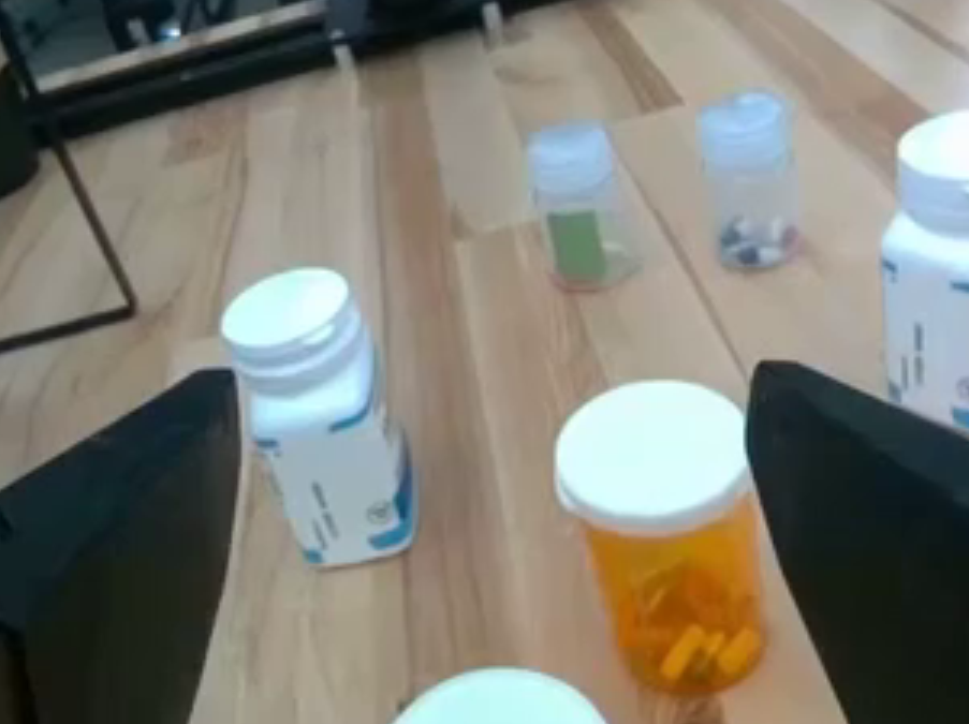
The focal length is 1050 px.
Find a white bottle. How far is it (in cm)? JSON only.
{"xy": [333, 445], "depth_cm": 29.7}
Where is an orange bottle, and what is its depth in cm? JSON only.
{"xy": [655, 468], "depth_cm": 22.9}
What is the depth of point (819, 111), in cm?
48.9
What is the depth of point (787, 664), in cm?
25.2
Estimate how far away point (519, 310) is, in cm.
41.7
